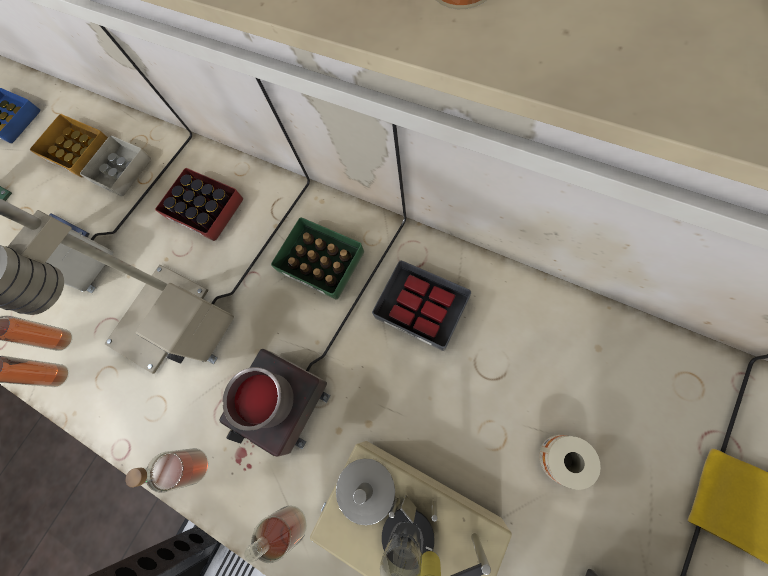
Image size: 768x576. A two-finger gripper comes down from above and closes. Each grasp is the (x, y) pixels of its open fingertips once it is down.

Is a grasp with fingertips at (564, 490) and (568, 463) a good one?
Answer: Yes

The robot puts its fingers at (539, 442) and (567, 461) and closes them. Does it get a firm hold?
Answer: Yes

